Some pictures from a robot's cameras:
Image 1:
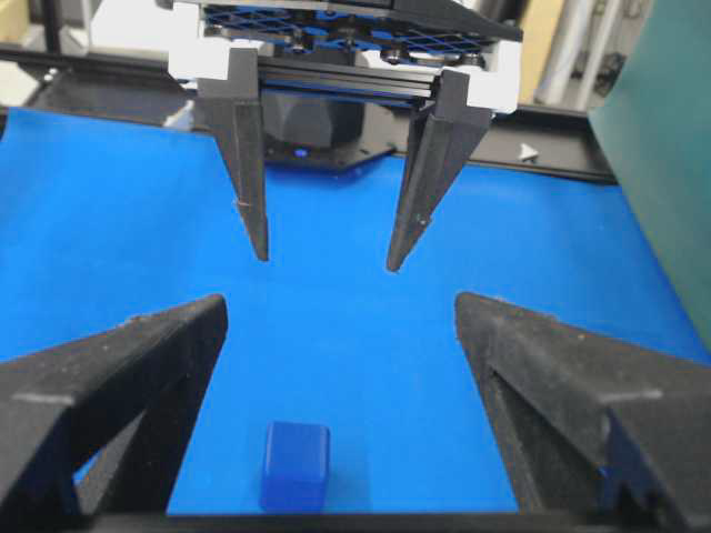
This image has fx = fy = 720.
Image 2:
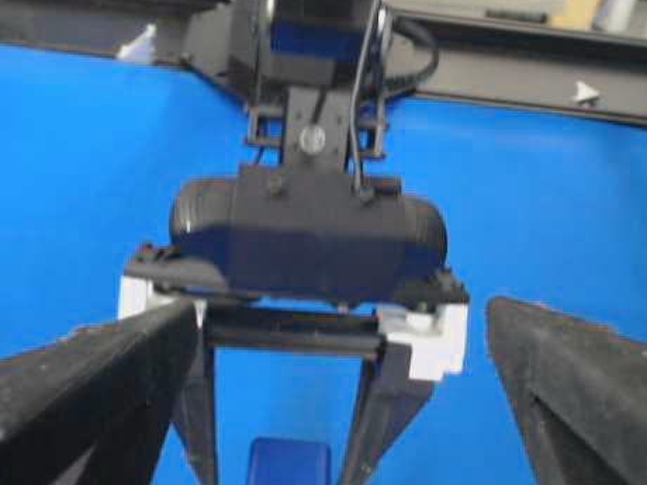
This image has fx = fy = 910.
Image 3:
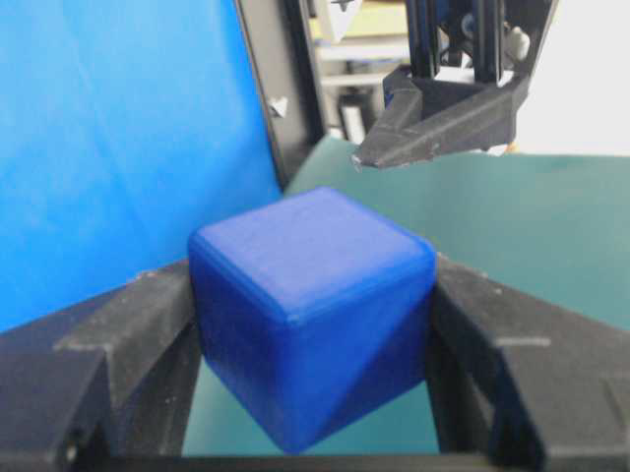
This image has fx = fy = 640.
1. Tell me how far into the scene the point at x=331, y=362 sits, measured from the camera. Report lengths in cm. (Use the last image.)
11.9 cm
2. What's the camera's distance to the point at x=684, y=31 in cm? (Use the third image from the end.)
76.3 cm
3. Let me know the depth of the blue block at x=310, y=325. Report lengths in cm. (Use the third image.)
11.1 cm
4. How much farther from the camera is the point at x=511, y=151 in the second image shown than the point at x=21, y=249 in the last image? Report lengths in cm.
30.3 cm
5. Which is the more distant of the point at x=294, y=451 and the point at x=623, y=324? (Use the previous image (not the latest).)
the point at x=623, y=324
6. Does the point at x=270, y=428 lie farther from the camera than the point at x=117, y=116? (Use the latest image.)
no
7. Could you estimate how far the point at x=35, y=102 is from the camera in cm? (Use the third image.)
44.6 cm
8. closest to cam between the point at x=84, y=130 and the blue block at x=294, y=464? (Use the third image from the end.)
the blue block at x=294, y=464
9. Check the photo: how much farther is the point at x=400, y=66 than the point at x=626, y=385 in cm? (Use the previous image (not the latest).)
70.3 cm
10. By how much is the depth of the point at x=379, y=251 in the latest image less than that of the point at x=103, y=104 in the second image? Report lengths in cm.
59.5 cm
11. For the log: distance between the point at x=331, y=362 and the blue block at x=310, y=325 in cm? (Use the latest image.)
1.2 cm
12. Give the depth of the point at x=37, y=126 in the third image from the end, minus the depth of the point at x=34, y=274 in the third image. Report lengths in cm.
27.5 cm
